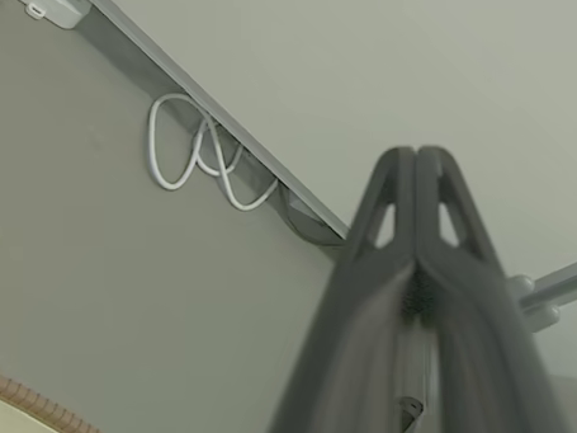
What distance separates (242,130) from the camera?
33.25 inches

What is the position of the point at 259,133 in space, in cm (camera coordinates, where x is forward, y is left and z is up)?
(84.5, 3.6, 10.9)

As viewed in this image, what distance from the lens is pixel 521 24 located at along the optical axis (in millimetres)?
654

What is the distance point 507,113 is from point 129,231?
46.3 centimetres

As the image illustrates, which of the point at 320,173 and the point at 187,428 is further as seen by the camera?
the point at 320,173

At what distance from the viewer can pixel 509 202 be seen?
32.65 inches

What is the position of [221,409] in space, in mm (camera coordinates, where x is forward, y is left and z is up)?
(750, 67, -208)

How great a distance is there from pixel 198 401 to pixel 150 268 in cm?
15.3

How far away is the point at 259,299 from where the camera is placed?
2.821ft

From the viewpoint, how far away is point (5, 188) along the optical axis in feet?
2.20

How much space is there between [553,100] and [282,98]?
13.44 inches

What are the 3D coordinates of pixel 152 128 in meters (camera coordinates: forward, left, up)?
(0.841, 0.168, 0.114)

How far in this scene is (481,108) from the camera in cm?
73.9

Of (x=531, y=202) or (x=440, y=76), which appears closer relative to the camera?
(x=440, y=76)

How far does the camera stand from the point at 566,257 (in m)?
0.87

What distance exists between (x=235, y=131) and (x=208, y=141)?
0.224 ft

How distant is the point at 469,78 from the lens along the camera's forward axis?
715 millimetres

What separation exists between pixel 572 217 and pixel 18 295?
661mm

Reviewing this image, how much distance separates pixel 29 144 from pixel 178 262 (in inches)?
8.07

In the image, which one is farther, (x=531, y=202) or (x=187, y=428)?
(x=531, y=202)

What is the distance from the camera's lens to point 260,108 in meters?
0.82
